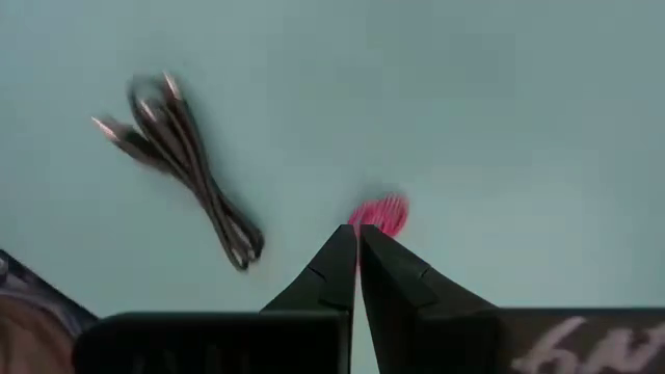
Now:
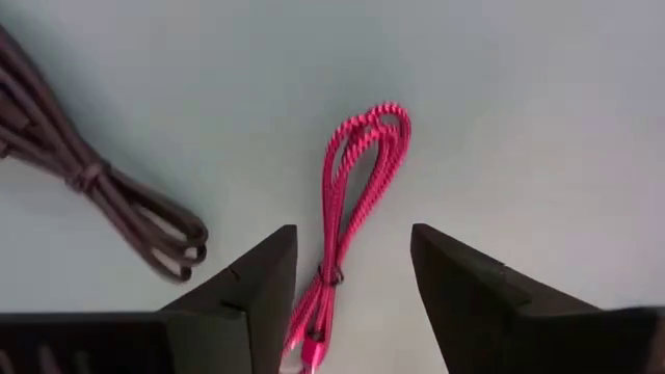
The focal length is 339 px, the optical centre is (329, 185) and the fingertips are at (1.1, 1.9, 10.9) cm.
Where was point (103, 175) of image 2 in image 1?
[216, 199]
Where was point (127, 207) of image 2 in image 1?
[224, 219]
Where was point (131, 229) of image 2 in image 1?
[224, 233]
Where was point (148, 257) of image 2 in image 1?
[229, 253]
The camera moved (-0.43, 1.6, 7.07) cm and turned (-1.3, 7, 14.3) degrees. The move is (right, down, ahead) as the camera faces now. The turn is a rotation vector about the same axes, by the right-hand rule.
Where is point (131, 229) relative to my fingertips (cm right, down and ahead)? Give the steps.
In image 1: (224, 233)
Lens distortion: small
Without the rotation = (224, 233) rotated by (1.3, -7, -14.3) degrees = (193, 258)
Disparity in x = 193 − 131 = 62 px
Pixels from centre = 193 − 329 = -136 px
Depth = (focal length × move right − pixels from centre × move ahead) ÷ disparity = (339 × (-0.43) − (-136) × 7.07) ÷ 62 = (-145.77 − (-961.52)) ÷ 62 = 815.75 ÷ 62 = 13.2 cm
Right of the camera = (x − centre x) × depth ÷ focal length = (131 − 329) × 13.2 ÷ 339 = -7.7 cm
Down from the camera = (y − centre y) × depth ÷ focal length = (229 − 185) × 13.2 ÷ 339 = 1.7 cm
Offset = (right, down, depth) − fingertips = (-7.7, 1.7, 13.2) − (1.1, 1.9, 10.9) = (-8.8, -0.2, 2.3) cm
Would closing now pinch that exact spot? no
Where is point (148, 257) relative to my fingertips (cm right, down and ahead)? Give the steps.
In image 1: (229, 253)
Lens distortion: small
Without the rotation = (229, 253) rotated by (1.3, -7, -14.3) degrees = (203, 276)
Disparity in x = 203 − 148 = 55 px
Pixels from centre = 203 − 329 = -126 px
Depth = (focal length × move right − pixels from centre × move ahead) ÷ disparity = (339 × (-0.43) − (-126) × 7.07) ÷ 55 = (-145.77 − (-890.82)) ÷ 55 = 745.05 ÷ 55 = 13.5 cm
Right of the camera = (x − centre x) × depth ÷ focal length = (148 − 329) × 13.5 ÷ 339 = -7.2 cm
Down from the camera = (y − centre y) × depth ÷ focal length = (257 − 185) × 13.5 ÷ 339 = 2.9 cm
Offset = (right, down, depth) − fingertips = (-7.2, 2.9, 13.5) − (1.1, 1.9, 10.9) = (-8.3, 1.0, 2.6) cm
Would closing now pinch that exact spot? no
